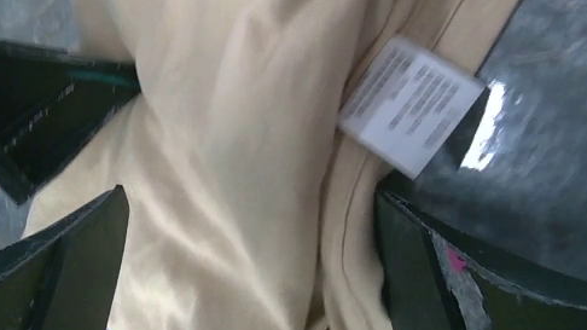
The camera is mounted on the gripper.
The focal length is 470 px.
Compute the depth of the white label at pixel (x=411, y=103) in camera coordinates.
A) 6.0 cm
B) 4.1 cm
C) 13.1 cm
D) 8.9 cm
C) 13.1 cm
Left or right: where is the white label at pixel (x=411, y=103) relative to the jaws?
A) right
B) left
A) right
